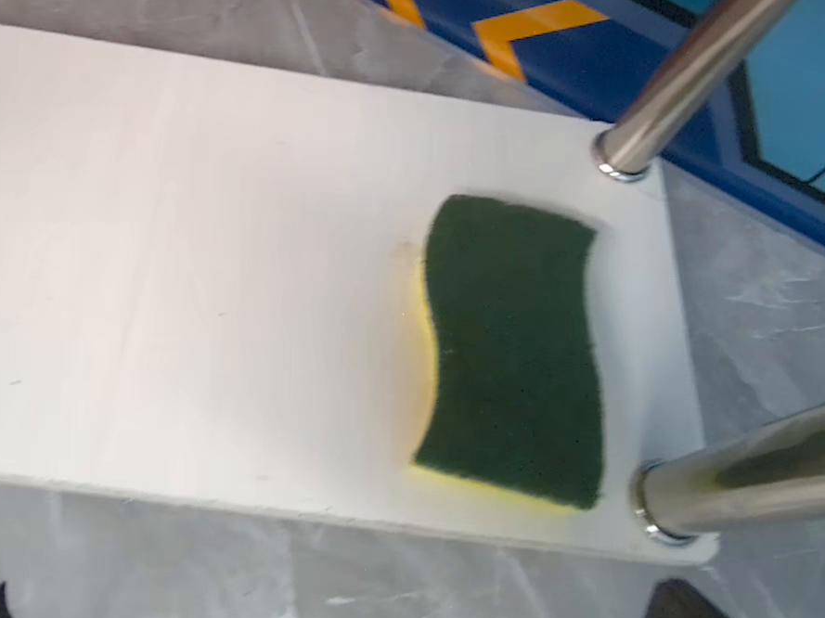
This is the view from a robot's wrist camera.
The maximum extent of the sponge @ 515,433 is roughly 10.9cm.
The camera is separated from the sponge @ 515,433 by 23.1cm.
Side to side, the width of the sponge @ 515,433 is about 6.3cm.
